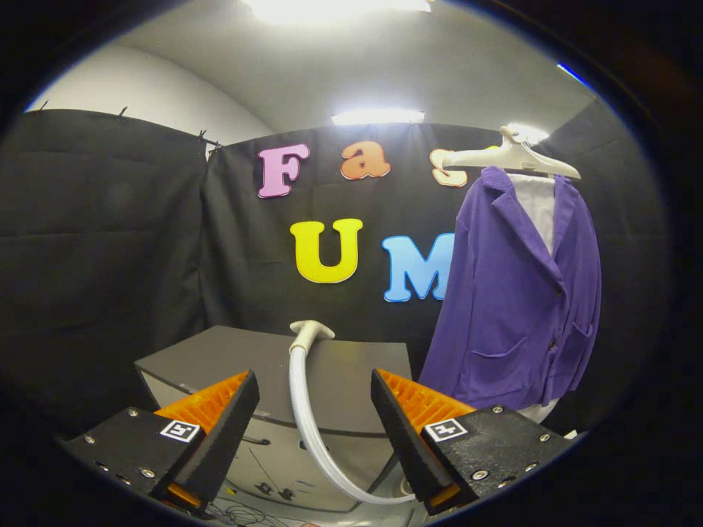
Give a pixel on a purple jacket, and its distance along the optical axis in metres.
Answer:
[516,293], 0.369 metres

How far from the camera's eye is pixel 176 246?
808 mm

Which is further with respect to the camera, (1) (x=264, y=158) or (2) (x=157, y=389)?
(1) (x=264, y=158)

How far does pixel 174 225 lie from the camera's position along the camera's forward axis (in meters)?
0.794

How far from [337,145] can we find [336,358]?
1.089 m

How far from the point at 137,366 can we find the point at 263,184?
99.3 cm

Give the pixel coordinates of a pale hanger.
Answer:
(512,157)

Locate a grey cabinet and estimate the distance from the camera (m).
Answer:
(249, 355), 0.438 m

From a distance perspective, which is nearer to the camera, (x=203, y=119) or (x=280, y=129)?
(x=203, y=119)

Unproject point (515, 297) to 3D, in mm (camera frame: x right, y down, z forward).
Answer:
(311, 67, 370)

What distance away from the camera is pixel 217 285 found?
3.127 feet

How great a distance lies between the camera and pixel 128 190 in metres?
0.550

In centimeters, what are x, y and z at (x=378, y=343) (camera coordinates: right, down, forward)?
(6.7, 20.7, 51.7)

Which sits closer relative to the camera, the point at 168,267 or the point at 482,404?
the point at 482,404

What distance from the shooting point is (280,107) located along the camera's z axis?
80.29 inches

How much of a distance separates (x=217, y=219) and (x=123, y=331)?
0.688 m

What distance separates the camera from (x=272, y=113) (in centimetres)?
213.1

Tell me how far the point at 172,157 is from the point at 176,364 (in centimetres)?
99.9

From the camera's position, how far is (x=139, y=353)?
572 mm

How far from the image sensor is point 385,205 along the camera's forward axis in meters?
1.048
